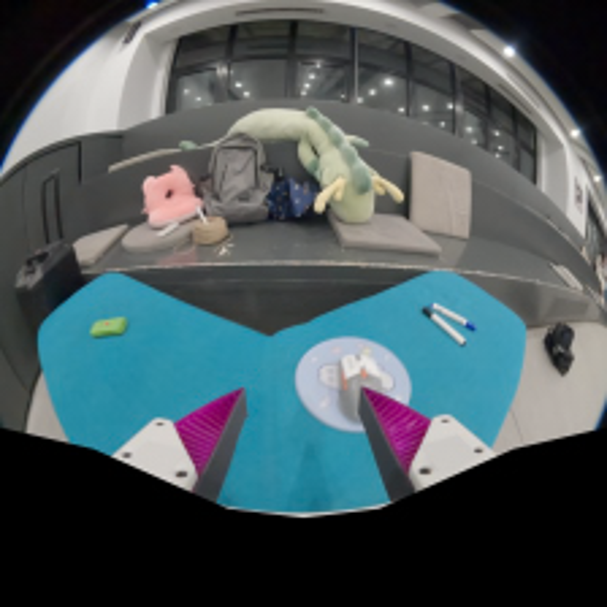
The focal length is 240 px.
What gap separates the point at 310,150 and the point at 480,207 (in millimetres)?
1205

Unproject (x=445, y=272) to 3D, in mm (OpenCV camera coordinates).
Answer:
(523, -112, 759)

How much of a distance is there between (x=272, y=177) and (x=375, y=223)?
530 mm

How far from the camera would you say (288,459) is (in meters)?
0.265

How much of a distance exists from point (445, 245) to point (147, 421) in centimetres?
131.0

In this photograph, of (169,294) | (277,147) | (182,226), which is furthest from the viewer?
(277,147)

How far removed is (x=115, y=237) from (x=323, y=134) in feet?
3.785

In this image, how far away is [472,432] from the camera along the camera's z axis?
0.899 ft

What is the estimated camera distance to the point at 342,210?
0.934m

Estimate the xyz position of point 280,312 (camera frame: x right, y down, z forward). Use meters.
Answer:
(-0.082, 0.036, 0.832)

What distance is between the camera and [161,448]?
0.236ft

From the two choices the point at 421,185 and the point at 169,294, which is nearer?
the point at 169,294

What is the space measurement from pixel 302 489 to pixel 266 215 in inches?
42.11

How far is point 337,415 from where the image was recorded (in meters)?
0.319

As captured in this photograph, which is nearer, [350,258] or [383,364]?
[383,364]

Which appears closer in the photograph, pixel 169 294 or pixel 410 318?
pixel 410 318

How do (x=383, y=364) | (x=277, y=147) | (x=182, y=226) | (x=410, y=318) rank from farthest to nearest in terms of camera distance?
(x=277, y=147) > (x=182, y=226) > (x=410, y=318) > (x=383, y=364)

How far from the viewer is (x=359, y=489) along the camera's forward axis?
0.226 m

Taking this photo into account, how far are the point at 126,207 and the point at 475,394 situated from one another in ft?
5.638

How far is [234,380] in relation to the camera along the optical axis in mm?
369

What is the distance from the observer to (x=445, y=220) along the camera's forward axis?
3.759ft

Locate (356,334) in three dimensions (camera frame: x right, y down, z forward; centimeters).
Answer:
(10.8, 6.6, 47.9)

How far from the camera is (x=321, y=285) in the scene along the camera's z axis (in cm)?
78.5
